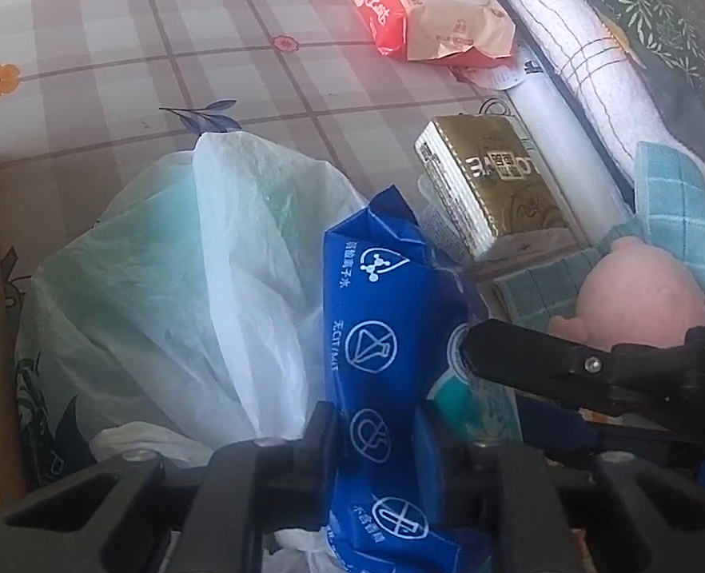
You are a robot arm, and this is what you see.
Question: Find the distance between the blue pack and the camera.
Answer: approx. 14.5 cm

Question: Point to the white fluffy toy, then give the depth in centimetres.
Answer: I don't see any white fluffy toy in this image.

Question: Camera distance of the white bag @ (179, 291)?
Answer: approx. 19.3 cm

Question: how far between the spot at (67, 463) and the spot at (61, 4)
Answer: approx. 35.2 cm

